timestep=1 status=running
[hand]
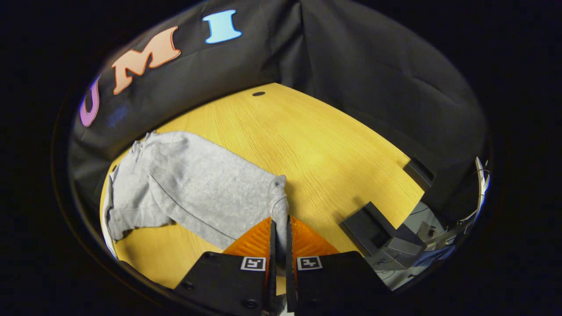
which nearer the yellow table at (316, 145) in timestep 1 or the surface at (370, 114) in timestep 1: the yellow table at (316, 145) in timestep 1
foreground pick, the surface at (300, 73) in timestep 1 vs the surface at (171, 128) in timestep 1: the surface at (171, 128) in timestep 1
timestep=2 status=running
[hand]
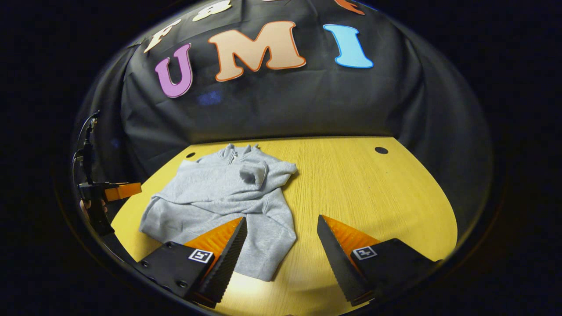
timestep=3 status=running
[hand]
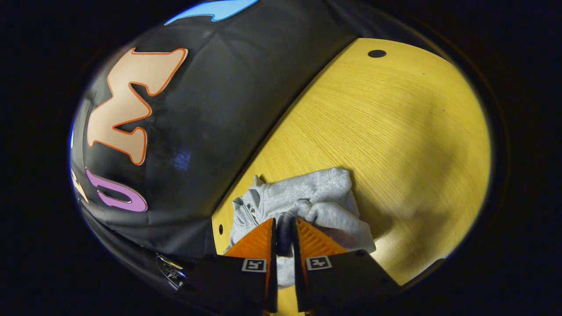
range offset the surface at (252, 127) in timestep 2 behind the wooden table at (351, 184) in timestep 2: 11.1 inches
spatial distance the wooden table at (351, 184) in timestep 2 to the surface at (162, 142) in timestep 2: 38.1 inches
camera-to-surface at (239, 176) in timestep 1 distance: 9.3 inches
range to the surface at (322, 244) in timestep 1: 3.4 inches
